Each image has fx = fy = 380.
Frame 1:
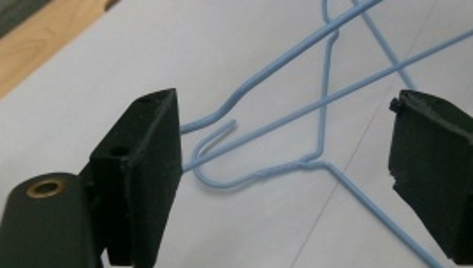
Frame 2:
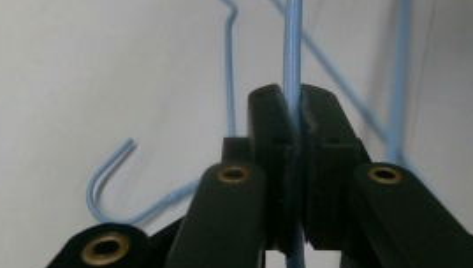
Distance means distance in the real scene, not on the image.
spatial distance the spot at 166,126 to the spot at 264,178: 0.21m
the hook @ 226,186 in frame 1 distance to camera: 0.28m
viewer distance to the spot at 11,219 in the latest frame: 0.26m
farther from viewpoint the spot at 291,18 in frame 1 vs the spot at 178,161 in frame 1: the spot at 291,18 in frame 1
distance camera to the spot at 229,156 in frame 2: 0.10m
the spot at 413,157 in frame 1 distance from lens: 0.10m
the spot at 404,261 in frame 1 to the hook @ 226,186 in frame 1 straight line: 0.13m
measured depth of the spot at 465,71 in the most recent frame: 0.28m
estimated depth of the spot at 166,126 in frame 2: 0.28m
